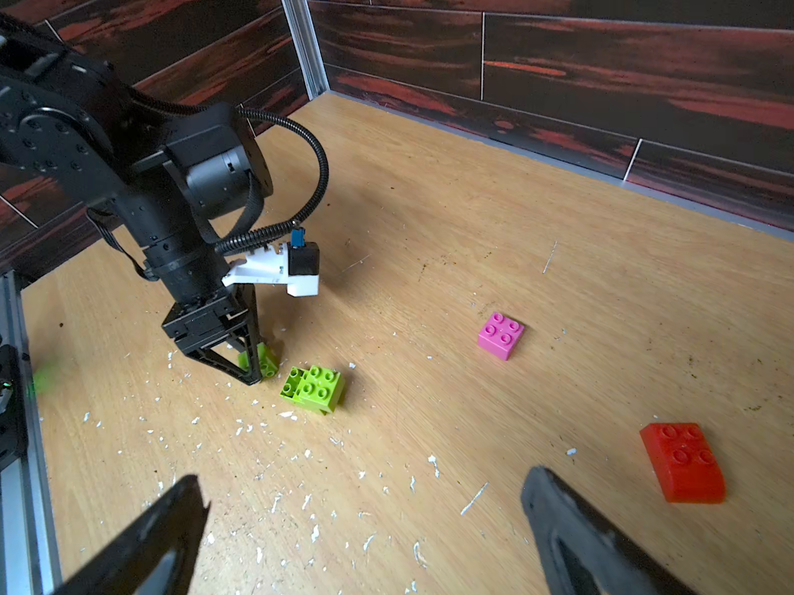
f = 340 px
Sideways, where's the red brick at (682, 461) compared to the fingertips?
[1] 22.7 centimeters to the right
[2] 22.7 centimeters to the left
[1]
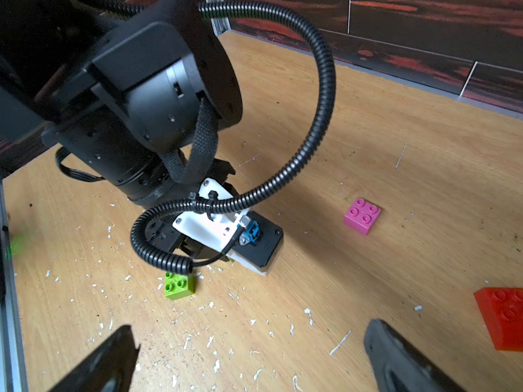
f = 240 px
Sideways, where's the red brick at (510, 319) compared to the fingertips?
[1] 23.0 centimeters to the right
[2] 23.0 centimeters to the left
[1]
